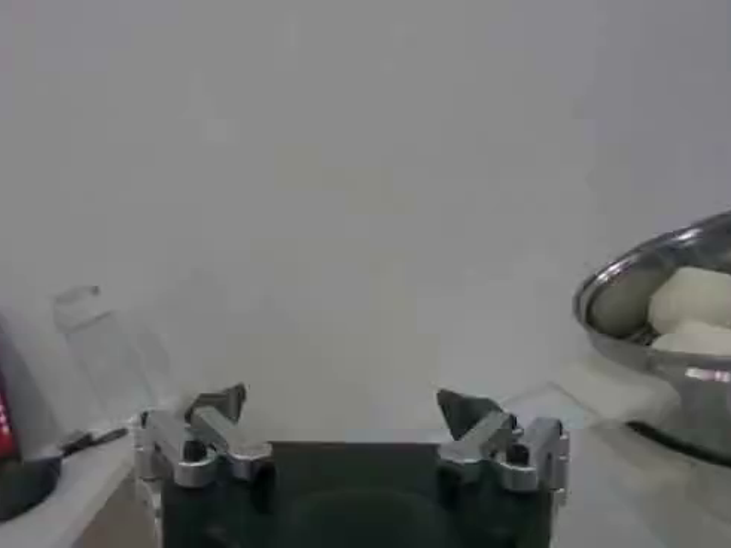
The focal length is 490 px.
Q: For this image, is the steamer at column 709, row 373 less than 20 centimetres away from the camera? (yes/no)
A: no
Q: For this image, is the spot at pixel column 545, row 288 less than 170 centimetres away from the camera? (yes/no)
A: yes
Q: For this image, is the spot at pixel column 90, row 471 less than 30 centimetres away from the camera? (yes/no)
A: no
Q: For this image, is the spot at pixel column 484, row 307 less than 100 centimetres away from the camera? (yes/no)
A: yes
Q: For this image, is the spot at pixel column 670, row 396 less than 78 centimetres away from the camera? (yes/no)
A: yes
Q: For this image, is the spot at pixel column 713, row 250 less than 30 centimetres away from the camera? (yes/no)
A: no
